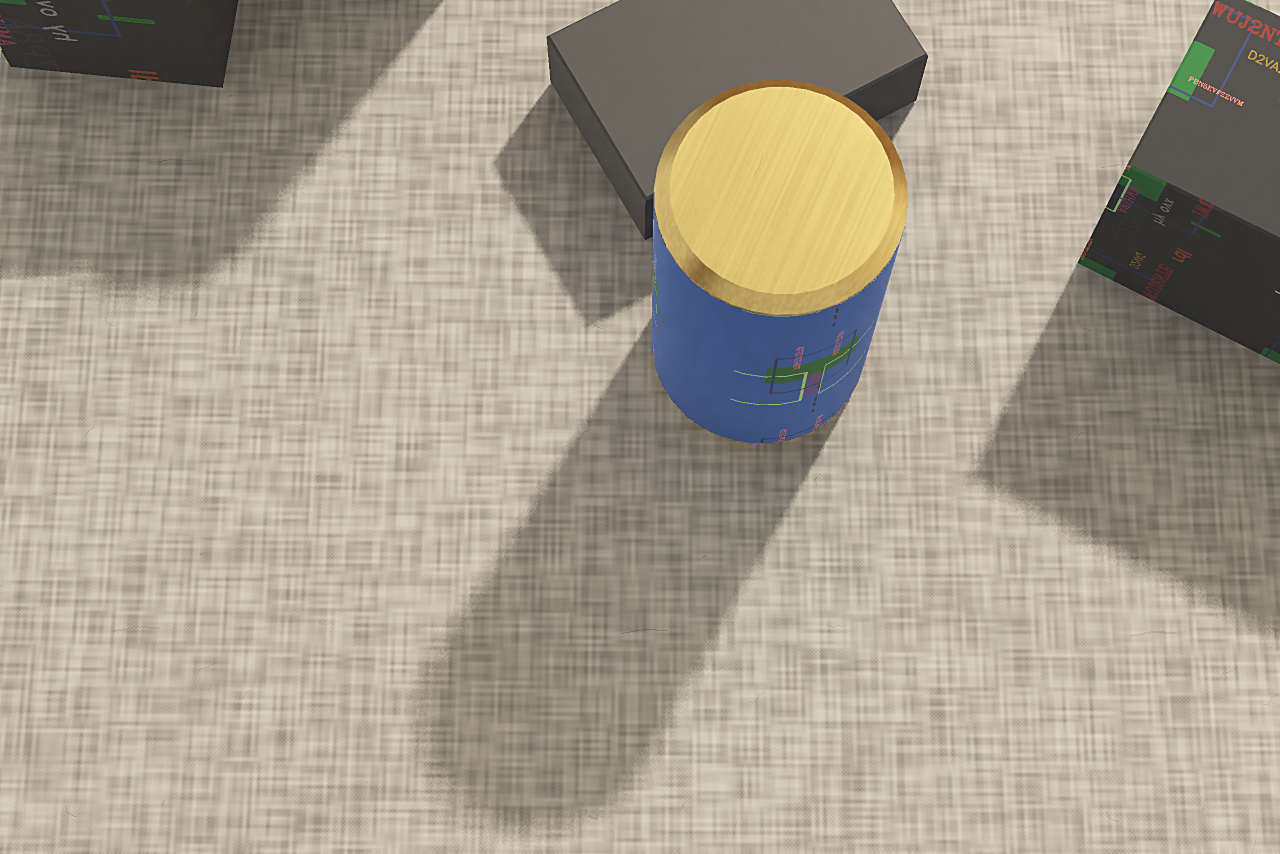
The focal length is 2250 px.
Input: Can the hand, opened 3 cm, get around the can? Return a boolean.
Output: false
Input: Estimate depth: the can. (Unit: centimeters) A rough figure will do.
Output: approximately 57 cm
